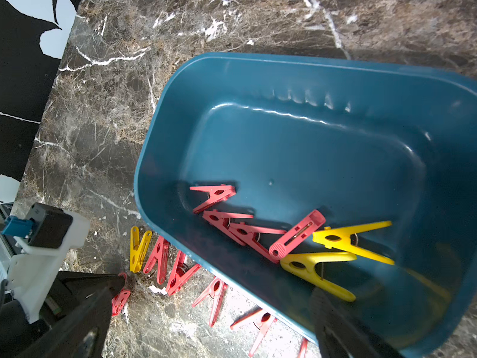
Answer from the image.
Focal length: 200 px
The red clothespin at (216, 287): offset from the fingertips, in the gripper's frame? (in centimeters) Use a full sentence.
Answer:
The TCP reaches the red clothespin at (216, 287) after a tool-frame translation of 0.7 cm right, 10.3 cm down and 8.5 cm forward.
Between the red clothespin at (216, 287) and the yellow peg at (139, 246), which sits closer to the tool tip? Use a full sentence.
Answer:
Checking the red clothespin at (216, 287) against the yellow peg at (139, 246), the one nearer my gripper is the red clothespin.
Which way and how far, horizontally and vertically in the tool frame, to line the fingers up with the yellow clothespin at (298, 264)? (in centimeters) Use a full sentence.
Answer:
In the tool frame, pointing the fingers straight at the yellow clothespin at (298, 264) calls for a shift of 8.0 cm right and 5.4 cm down.
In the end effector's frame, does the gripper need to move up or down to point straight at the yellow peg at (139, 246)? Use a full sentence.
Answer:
For pointing at the yellow peg at (139, 246), the required vertical shift in the tool frame is down.
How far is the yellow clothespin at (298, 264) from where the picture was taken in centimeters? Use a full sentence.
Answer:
The yellow clothespin at (298, 264) lies at roughly 18.2 cm from the camera.
